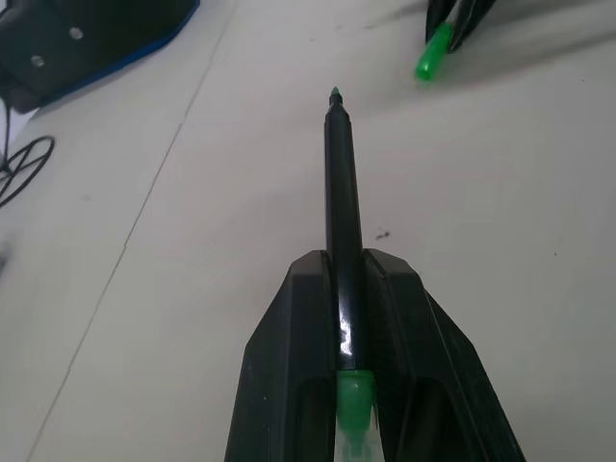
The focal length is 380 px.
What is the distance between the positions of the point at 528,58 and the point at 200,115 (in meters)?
0.24

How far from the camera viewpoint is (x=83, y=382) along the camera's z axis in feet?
0.67

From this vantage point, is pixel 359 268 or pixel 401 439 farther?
pixel 359 268

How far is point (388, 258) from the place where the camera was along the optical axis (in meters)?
0.09

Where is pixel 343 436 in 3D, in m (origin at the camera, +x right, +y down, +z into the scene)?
(0.007, 0.040, 0.074)

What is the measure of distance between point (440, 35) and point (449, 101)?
4.4 centimetres

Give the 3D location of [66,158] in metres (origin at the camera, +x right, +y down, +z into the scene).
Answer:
(-0.271, -0.084, 0.419)

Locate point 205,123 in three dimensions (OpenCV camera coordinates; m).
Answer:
(-0.084, -0.088, 0.305)

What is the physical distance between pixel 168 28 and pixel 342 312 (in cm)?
51.4

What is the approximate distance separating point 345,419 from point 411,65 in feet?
0.67

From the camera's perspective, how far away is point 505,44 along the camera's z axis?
0.20 m

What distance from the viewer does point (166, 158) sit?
0.30 m

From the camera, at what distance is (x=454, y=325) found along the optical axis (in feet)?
0.22

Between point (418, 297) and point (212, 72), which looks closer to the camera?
point (418, 297)

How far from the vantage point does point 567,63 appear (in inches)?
6.76

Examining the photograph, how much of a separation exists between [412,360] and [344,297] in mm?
26

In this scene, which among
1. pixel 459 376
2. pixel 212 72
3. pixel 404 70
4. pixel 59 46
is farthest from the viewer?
pixel 59 46

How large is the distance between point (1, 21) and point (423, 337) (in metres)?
0.66

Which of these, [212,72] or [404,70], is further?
[212,72]

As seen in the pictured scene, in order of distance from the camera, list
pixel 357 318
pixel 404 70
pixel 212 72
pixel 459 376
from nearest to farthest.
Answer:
pixel 459 376 → pixel 357 318 → pixel 404 70 → pixel 212 72

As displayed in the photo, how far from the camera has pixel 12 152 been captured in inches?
20.43

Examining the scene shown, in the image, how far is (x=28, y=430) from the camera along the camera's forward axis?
20.5 cm

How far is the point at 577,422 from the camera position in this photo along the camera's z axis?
103 mm
